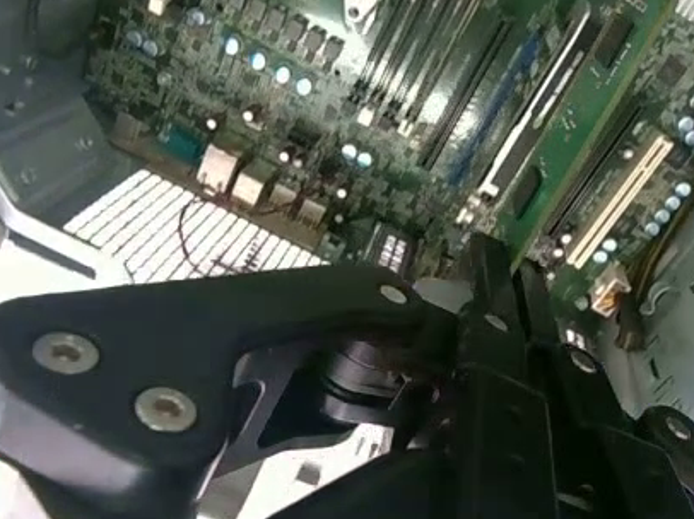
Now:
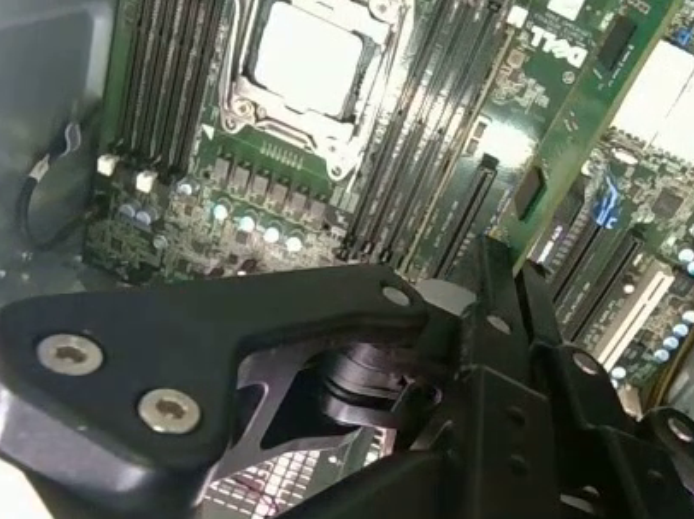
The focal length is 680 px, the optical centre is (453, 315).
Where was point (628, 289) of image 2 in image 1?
[626, 155]
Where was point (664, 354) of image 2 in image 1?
[654, 227]
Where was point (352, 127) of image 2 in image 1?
out of view
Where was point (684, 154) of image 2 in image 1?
[693, 18]
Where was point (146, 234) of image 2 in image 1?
[149, 70]
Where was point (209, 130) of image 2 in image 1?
out of view
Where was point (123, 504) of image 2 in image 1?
on the gripper
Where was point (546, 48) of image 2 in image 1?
out of view
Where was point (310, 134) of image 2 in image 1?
out of view
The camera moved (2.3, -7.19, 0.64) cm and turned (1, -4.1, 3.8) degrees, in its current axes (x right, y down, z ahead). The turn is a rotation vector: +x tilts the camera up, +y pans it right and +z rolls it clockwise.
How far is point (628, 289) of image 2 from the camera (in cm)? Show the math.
Match in image 1: (626, 155)
Lens distortion: small
Corrected for the turn = (626, 155) rotated by (-1, 4.1, -3.8) degrees = (667, 151)
Disparity in y = 151 - 289 = -138 px
Pixels from centre = 151 - 315 = -164 px
Depth = (focal length × move down - pixels from centre × move ahead) / disparity = (680 × (-7.19) - (-164) × 0.64) / (-138) = (-4889.2 - (-104.96)) / (-138) = -4784.24 / (-138) = 34.7 cm
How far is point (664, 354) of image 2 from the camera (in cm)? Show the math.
Match in image 1: (654, 227)
Lens distortion: small
Corrected for the turn = (654, 227) rotated by (-1, 4.1, -3.8) degrees = (701, 222)
Disparity in y = 222 - 354 = -132 px
Pixels from centre = 222 - 315 = -93 px
Depth = (focal length × move down - pixels from centre × move ahead) / disparity = (680 × (-7.19) - (-93) × 0.64) / (-132) = (-4889.2 - (-59.52)) / (-132) = -4829.68 / (-132) = 36.6 cm
